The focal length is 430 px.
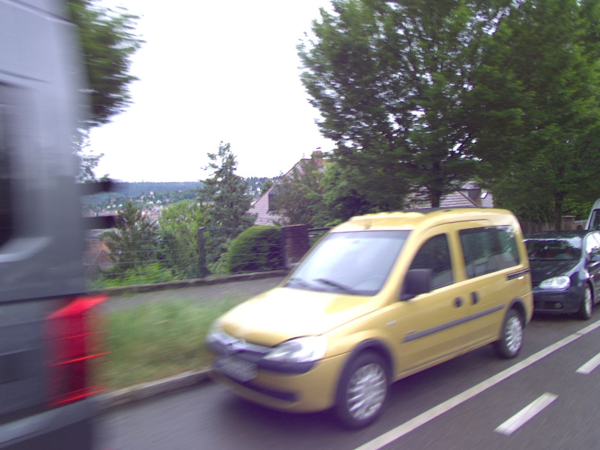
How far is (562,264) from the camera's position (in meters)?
7.48

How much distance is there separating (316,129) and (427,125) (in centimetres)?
219

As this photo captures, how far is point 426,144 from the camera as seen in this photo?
24.5 feet

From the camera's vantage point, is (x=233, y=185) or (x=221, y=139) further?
(x=221, y=139)

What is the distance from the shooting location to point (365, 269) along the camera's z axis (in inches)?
223

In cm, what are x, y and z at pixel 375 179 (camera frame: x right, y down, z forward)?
(157, -91, 906)

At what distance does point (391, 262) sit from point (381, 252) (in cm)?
90

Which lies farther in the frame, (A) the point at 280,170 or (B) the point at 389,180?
(A) the point at 280,170

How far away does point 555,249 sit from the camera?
9994mm

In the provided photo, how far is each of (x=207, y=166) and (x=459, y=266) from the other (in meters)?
25.5

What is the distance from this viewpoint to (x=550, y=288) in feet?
23.6

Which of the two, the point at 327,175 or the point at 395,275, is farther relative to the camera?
the point at 327,175

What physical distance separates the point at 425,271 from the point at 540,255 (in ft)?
19.6

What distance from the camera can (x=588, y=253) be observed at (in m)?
7.82

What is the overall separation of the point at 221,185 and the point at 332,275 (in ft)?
80.1

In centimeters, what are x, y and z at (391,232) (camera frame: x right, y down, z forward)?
(93, 8, 444)

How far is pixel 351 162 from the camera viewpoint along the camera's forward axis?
9995 mm

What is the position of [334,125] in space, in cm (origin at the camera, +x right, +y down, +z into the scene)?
(70, -196, 879)

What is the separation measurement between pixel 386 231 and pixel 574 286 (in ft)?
14.8

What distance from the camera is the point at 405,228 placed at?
14.1 feet

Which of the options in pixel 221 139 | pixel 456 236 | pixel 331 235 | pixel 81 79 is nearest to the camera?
pixel 81 79

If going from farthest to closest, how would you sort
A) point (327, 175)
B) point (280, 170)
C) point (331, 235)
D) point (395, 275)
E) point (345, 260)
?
point (280, 170) → point (327, 175) → point (395, 275) → point (345, 260) → point (331, 235)

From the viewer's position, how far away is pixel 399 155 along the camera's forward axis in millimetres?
8156
